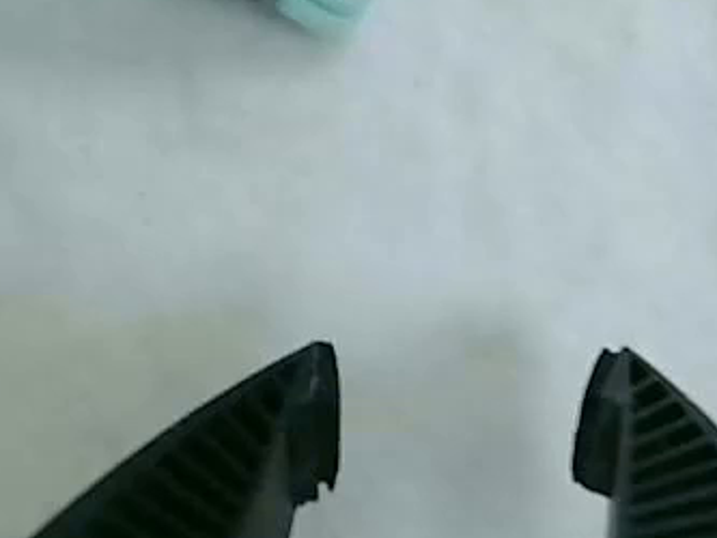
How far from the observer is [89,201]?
16.3 centimetres

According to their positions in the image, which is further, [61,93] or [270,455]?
[61,93]

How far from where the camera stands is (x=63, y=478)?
0.157m

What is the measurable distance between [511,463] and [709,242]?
0.167ft

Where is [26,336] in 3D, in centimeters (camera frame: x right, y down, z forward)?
(-5.3, 1.1, 16.0)

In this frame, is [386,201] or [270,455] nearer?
[270,455]

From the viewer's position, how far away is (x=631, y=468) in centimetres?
10.6

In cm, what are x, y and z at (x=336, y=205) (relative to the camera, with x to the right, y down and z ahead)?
(-0.4, -1.1, 16.3)

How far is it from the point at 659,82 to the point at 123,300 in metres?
0.098

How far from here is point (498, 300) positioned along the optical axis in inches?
6.36

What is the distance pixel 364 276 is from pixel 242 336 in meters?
0.022

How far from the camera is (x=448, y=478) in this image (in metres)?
0.156

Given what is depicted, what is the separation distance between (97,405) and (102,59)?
58 mm

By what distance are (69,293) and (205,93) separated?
4.0 centimetres

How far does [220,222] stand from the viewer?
16.3 cm

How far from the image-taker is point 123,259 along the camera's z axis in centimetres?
16.2

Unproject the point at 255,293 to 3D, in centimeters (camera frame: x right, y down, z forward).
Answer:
(-1.7, 0.4, 16.1)

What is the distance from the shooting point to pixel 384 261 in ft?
0.531

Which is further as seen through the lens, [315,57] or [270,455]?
[315,57]

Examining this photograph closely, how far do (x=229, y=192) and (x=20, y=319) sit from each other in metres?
0.039

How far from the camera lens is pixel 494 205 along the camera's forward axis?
0.164m
